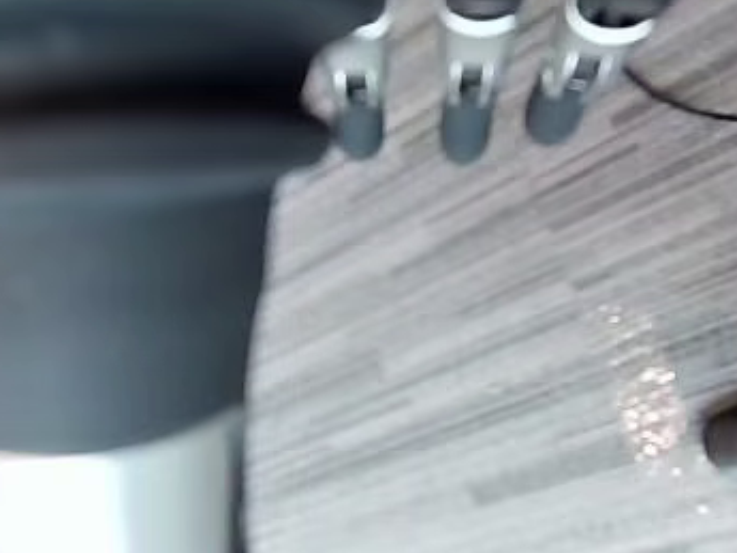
distance from camera to the surface at (524, 378) = 60.5 centimetres
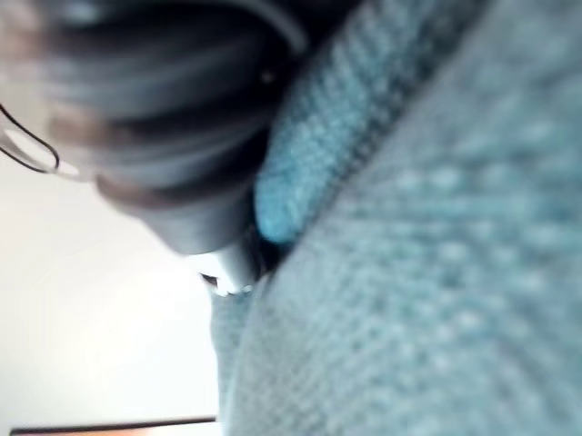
distance from camera to the surface at (330, 215) = 7.1 centimetres
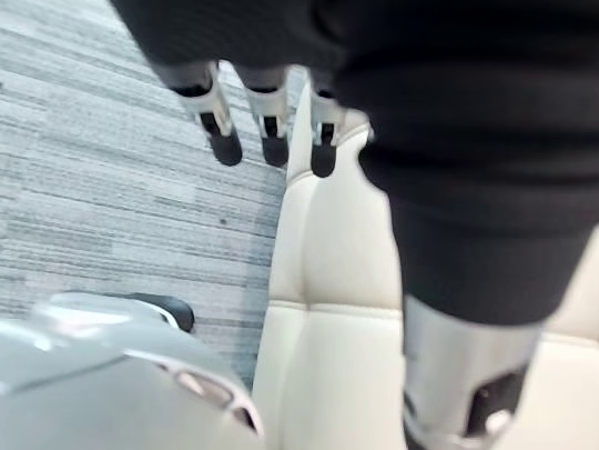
distance from camera to the surface at (530, 166) = 3.9 centimetres
